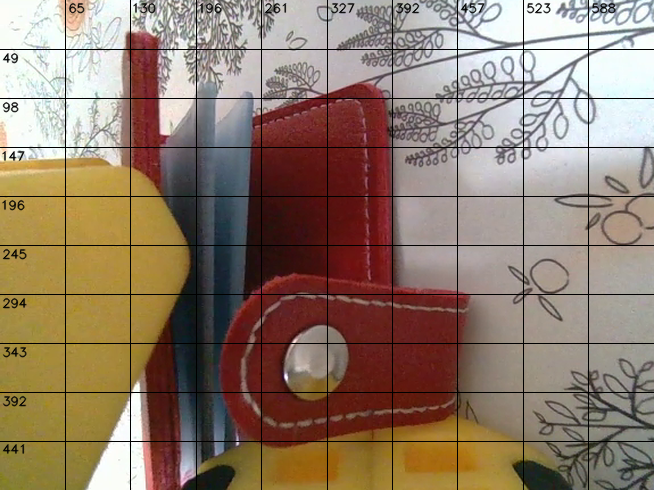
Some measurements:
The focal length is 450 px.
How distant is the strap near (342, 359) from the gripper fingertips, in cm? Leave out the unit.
4
